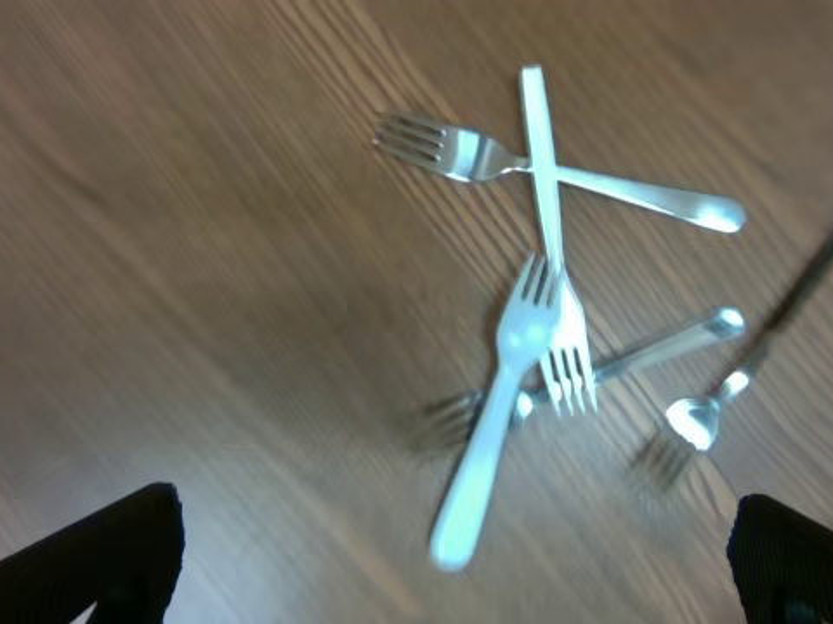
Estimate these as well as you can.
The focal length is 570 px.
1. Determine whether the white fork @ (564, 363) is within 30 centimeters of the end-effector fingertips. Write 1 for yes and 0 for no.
1
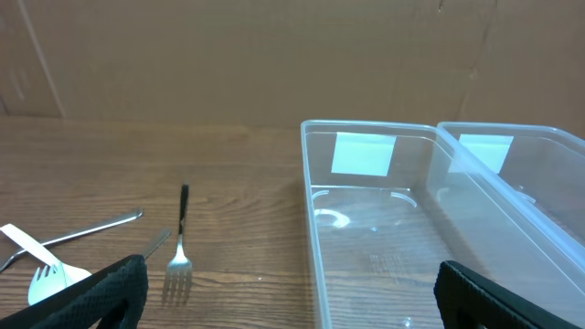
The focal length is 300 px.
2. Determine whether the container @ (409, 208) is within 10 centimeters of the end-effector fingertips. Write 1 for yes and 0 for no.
0
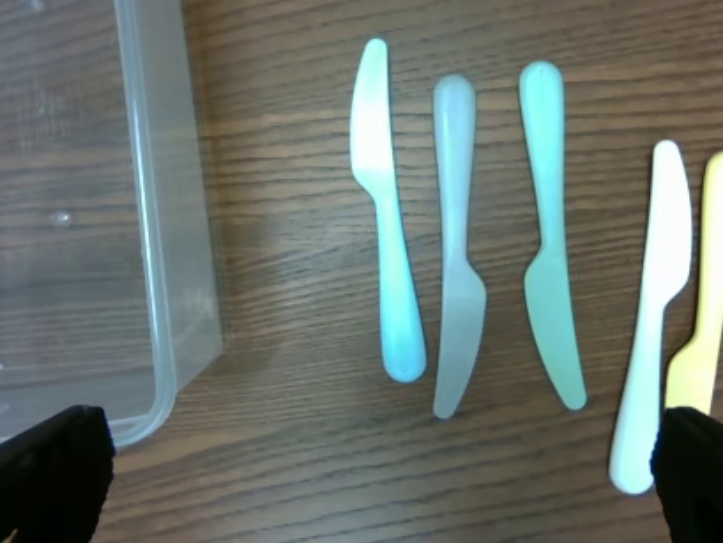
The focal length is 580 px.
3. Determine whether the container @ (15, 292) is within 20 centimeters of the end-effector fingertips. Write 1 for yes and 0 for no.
0
